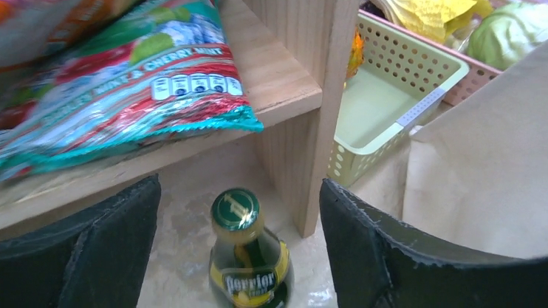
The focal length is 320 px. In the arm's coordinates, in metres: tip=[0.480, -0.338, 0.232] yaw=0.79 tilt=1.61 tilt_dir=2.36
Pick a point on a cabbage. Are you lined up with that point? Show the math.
Cabbage: pixel (522, 24)
Where the gripper would land if it went straight down: (245, 212)
Gap right in the picture ≈ 0.303 m
Gap up in the picture ≈ 0.245 m
Picture right, in the arm's axes = (cos(yaw), sin(yaw)) = (cos(0.79), sin(0.79)) = (0.704, 0.710)
Picture up, in the arm's axes = (-sin(yaw), cos(yaw)) = (-0.710, 0.704)
Move = gap right · picture right + gap up · picture up = 0.303 · (0.704, 0.710) + 0.245 · (-0.710, 0.704) = (0.039, 0.388) m
New position = tip + move = (0.480, -0.338) + (0.039, 0.388) = (0.519, 0.050) m
Distance to move = √(0.039² + 0.388²) = 0.390 m
Lined up (within 0.02 m)? 0.390 ≥ 0.02, so no
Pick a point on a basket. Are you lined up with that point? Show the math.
Basket: pixel (400, 84)
Where the gripper would land if it went straight down: (245, 212)
Gap right in the picture ≈ 0.209 m
Gap up in the picture ≈ 0.292 m
Picture right, in the arm's axes = (cos(yaw), sin(yaw)) = (cos(0.79), sin(0.79)) = (0.704, 0.710)
Picture up, in the arm's axes = (-sin(yaw), cos(yaw)) = (-0.710, 0.704)
Move = gap right · picture right + gap up · picture up = 0.209 · (0.704, 0.710) + 0.292 · (-0.710, 0.704) = (-0.060, 0.354) m
New position = tip + move = (0.480, -0.338) + (-0.060, 0.354) = (0.420, 0.016) m
Distance to move = √((-0.060)² + 0.354²) = 0.359 m
Lined up (within 0.02 m)? 0.359 ≥ 0.02, so no
